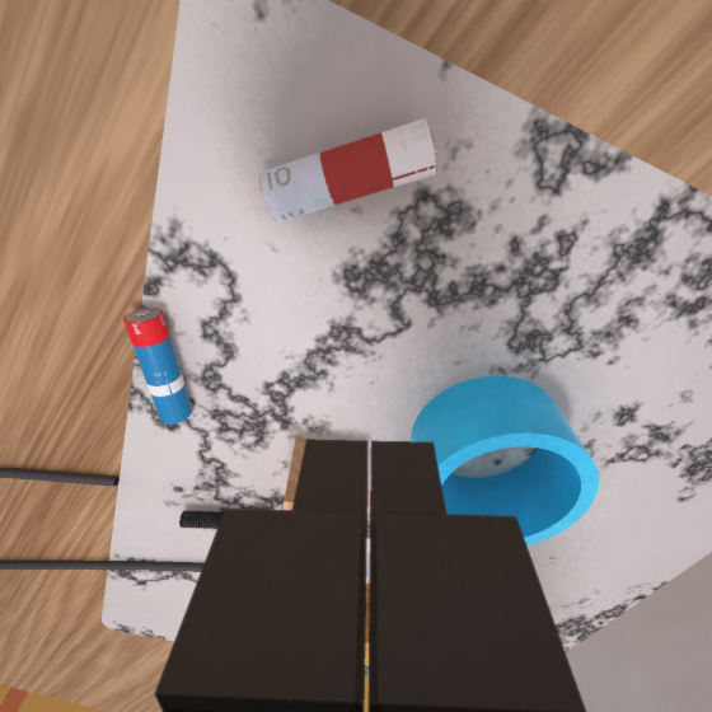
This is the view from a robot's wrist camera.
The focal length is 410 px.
Say which is more distant from the camera: pixel x=402, y=106 or pixel x=404, y=335.
a) pixel x=402, y=106
b) pixel x=404, y=335
b
How far away does pixel x=240, y=174 sit from the point where this was shot?
a) 17.9cm
b) 9.1cm
a
Is the gap between the camera and the battery at x=350, y=171 smaller than 10cm?
a) Yes
b) No
b
Is the distance from the camera to pixel x=359, y=18 greater than the distance to pixel x=135, y=525?
a) No
b) Yes
a
Between pixel x=359, y=18 and the battery at x=350, y=171, how far is it?
a) 5.4cm
b) 2.8cm
a
What's the range from the camera to pixel x=214, y=244?
a) 19.5cm
b) 12.2cm
a
Under 10cm from the camera, pixel x=571, y=202?
a) No
b) Yes
a
